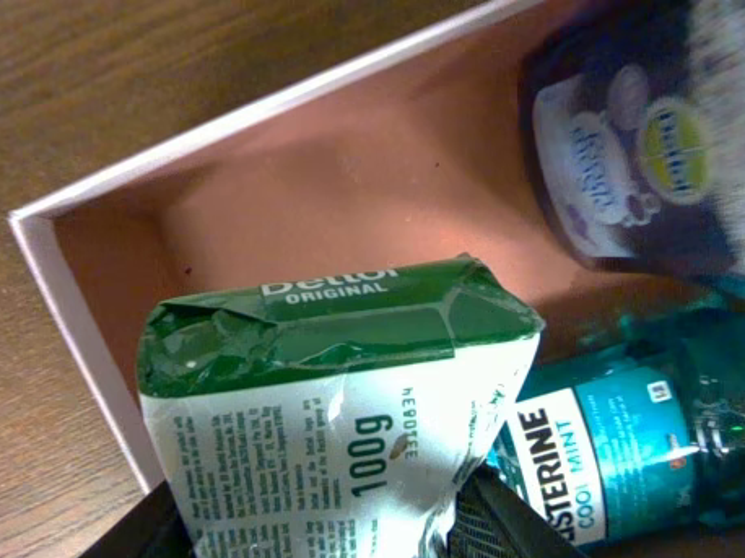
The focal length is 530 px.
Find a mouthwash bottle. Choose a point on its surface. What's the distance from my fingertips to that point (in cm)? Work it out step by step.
Where the fingertips would meet: pixel (332, 481), depth ≈ 9.5 cm
Mouthwash bottle: pixel (648, 444), depth ≈ 17.6 cm
Ahead = object depth - fingertip depth = 17.6 - 9.5 = 8.1 cm
Right of the fingertips ≈ 10.5 cm
Down from the fingertips ≈ 1.7 cm
Total distance = √(ahead² + right² + down²) = √(8.1² + 10.5² + 1.7²) = 13.4 cm
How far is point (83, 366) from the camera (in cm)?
11.4
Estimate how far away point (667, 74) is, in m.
0.11
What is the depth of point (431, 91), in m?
0.19
